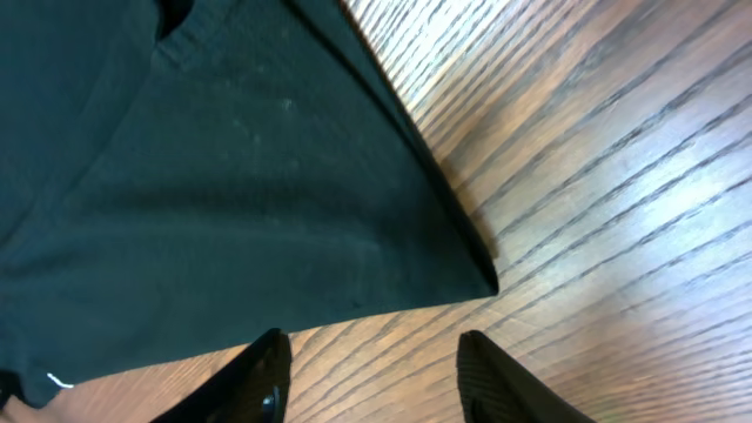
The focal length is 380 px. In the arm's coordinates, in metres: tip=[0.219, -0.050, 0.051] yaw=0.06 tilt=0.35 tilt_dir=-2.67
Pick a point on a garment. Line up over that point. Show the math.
Garment: at (230, 207)
Going straight down, the gripper lands at: (424, 222)
Error right in the image ≈ -0.085 m
Error up in the image ≈ -0.009 m (as if seen from straight overhead; perspective puts the point's pixel above the landing spot)
Image right, in the arm's axes = (cos(yaw), sin(yaw)) = (cos(0.06), sin(0.06)) = (0.998, 0.060)
Image up, in the arm's axes = (-sin(yaw), cos(yaw)) = (-0.060, 0.998)
Move = error right * image right + error up * image up = -0.085 * (0.998, 0.060) + (-0.009) * (-0.060, 0.998) = (-0.084, -0.014) m
Target = tip + move = (0.219, -0.050) + (-0.084, -0.014) = (0.135, -0.064) m
Length of the move = sqrt((-0.084)^2 + (-0.014)^2) = 0.085 m
Lined up before the move (within 0.02 m)? 0.085 >= 0.02, so no
